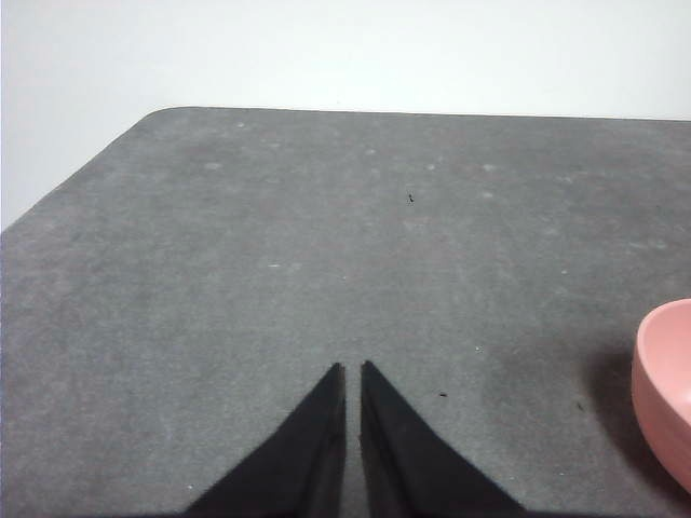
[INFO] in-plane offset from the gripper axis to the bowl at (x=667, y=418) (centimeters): 12.9 right, then 6.2 down
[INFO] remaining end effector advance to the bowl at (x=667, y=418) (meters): 0.063
